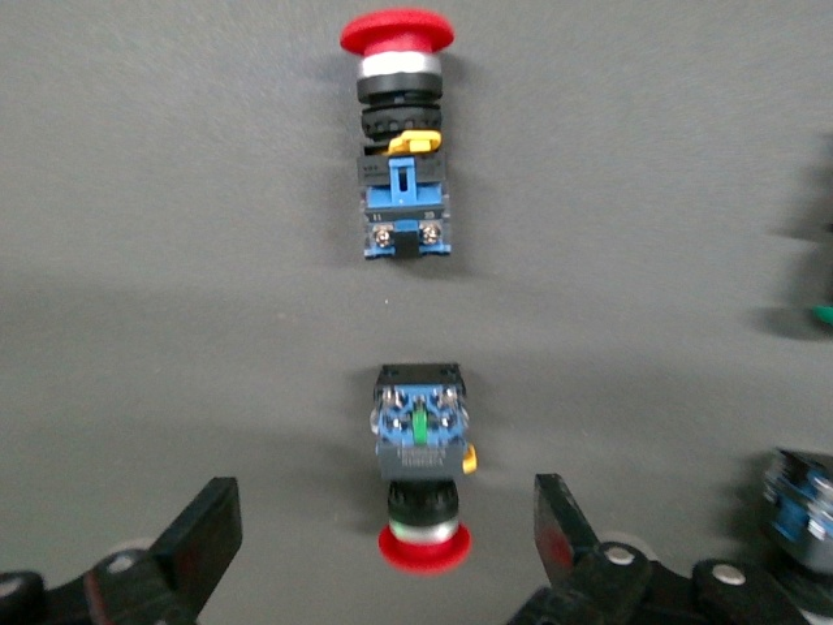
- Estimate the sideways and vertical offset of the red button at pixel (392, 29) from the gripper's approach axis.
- Right by 0.001 metres, up by 0.154 metres.
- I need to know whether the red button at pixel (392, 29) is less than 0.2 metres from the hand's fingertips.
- Yes.
